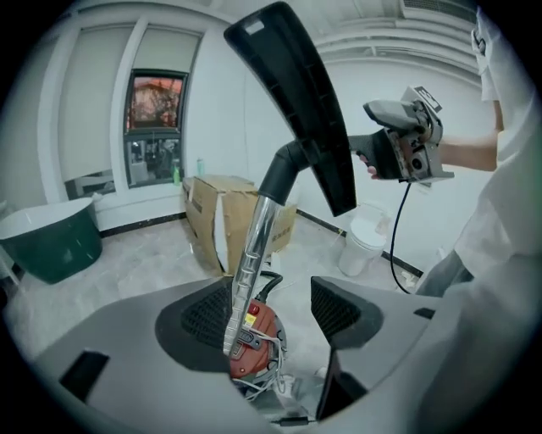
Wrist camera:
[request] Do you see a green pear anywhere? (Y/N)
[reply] N
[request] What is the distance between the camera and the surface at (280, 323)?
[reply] It's roughly 39.7cm from the lens.
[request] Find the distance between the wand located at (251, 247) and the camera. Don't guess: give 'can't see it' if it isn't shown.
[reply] About 14.2cm from the camera.
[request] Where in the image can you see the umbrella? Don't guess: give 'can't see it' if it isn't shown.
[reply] can't see it
